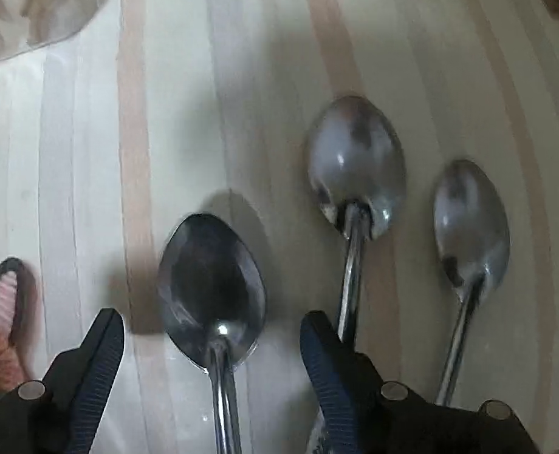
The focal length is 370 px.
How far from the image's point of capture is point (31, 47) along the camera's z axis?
131 mm

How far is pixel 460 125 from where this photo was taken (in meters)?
0.135

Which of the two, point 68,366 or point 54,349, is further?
point 54,349

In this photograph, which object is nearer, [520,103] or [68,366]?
[68,366]

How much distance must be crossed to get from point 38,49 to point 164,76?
0.068m

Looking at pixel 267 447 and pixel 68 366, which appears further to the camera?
pixel 267 447

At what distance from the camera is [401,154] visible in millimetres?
130

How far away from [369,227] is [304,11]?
0.296 ft

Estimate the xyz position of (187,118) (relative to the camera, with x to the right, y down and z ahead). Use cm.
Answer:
(-3.3, -4.0, 13.1)

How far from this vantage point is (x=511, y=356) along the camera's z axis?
0.421 ft

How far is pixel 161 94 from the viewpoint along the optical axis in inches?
5.16

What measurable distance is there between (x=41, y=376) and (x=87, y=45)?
14.1 cm

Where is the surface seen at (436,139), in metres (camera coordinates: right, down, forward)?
(0.062, -0.033, 0.134)

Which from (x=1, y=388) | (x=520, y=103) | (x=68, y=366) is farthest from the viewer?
(x=520, y=103)

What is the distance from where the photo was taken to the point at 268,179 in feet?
0.426

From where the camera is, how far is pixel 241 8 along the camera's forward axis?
0.135 meters

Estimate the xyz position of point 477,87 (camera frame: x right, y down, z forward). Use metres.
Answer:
(0.087, -0.058, 0.137)

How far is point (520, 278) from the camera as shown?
13.1 cm

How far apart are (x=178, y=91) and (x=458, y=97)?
11.2 cm

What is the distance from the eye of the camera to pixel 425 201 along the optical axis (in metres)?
0.132

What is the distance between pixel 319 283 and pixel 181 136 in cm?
7.1

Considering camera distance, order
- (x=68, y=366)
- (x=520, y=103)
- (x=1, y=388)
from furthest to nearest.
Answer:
(x=520, y=103), (x=1, y=388), (x=68, y=366)

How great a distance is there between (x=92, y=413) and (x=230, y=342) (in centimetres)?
4.9
